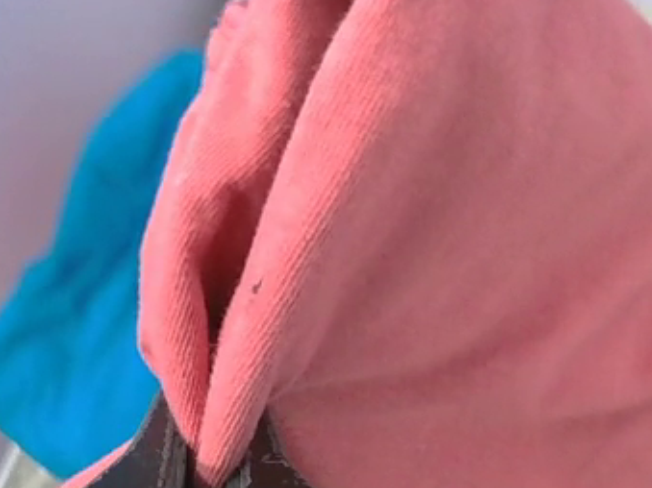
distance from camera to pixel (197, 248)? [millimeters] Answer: Roughly 104 millimeters from the viewpoint.
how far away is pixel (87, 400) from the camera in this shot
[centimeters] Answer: Estimated at 31.2 centimeters.
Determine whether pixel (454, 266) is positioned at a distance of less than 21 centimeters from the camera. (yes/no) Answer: yes
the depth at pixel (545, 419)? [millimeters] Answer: It's 161 millimeters away.
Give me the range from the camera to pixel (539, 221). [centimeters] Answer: Approximately 14.6 centimeters.
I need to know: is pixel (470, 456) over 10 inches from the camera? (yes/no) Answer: no
